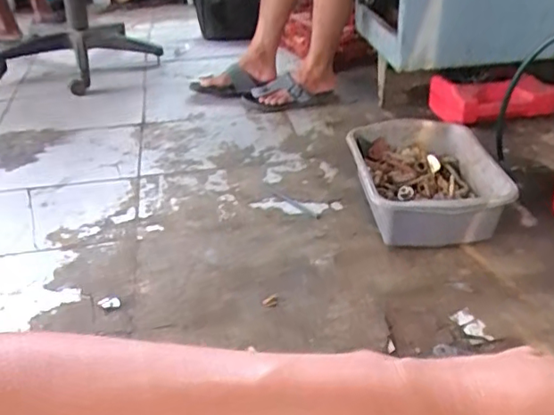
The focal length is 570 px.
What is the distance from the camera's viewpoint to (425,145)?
112.1 centimetres

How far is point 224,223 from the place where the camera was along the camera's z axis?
42.43 inches

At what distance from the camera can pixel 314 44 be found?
49.25 inches

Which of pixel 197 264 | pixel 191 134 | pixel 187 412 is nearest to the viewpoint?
pixel 187 412

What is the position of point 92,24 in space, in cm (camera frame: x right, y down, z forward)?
(-40.1, -39.8, 124.1)

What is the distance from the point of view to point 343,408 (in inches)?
9.10

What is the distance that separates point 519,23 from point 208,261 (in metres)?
0.77

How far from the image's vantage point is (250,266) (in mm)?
1000

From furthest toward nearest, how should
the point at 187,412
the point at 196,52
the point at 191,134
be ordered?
the point at 196,52 → the point at 191,134 → the point at 187,412

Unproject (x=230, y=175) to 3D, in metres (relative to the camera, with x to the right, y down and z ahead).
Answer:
(-0.097, -0.066, 1.198)

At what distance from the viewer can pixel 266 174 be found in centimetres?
119.6

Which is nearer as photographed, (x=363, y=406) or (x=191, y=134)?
(x=363, y=406)

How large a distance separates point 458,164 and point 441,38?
9.80 inches

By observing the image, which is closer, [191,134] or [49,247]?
[49,247]

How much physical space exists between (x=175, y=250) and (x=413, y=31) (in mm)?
613

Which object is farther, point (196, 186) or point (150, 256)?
point (196, 186)

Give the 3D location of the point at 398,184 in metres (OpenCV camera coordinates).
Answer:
(0.219, -0.041, 1.034)

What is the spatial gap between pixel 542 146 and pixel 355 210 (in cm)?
45.6

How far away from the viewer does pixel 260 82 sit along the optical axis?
1.38 meters

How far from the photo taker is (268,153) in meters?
1.27

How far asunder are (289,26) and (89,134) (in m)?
0.57

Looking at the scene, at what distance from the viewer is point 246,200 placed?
112.9 cm

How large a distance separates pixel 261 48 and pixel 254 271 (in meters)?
0.53
